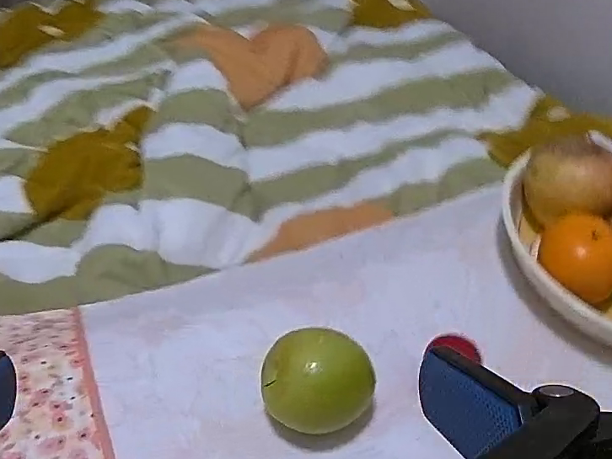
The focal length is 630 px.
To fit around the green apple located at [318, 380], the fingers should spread 5.5 centimeters.
